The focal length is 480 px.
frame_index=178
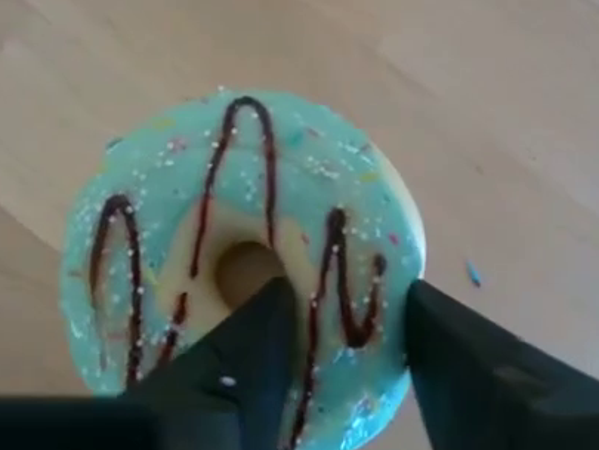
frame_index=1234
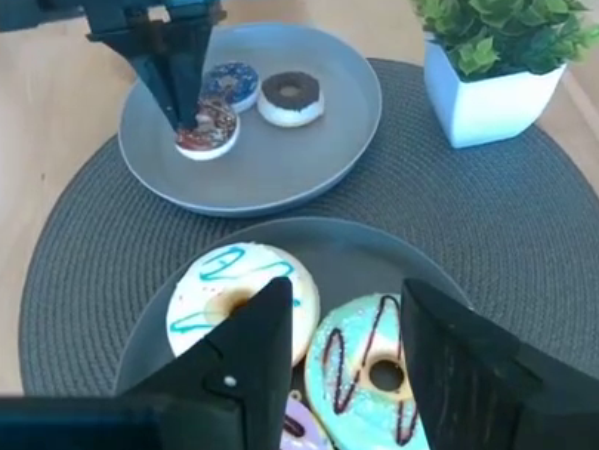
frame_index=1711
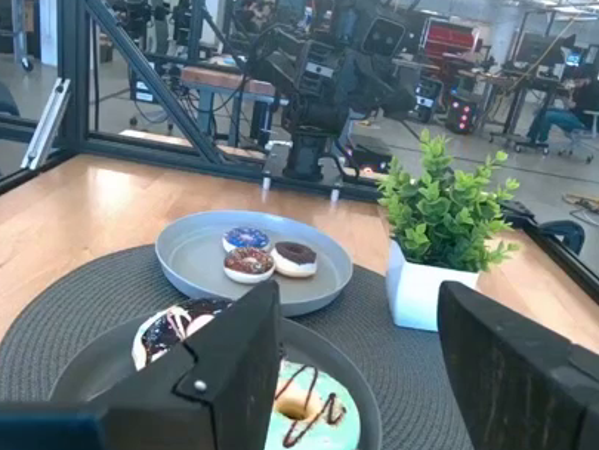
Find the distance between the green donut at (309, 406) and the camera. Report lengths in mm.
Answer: 279 mm
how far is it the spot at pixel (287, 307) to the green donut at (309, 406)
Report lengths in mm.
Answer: 125 mm
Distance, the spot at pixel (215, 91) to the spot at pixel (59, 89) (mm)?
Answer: 1569 mm
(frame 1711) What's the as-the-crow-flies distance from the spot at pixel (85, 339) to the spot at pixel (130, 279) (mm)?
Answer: 93 mm
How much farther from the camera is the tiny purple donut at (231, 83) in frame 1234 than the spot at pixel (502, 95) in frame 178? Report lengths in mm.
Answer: 245 mm
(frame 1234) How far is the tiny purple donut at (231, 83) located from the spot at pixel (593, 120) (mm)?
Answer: 267 mm
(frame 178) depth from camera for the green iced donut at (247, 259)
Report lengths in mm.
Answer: 102 mm
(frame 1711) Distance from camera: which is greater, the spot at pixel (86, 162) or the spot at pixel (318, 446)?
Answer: the spot at pixel (86, 162)
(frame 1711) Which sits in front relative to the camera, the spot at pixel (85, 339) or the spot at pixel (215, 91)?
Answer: the spot at pixel (85, 339)
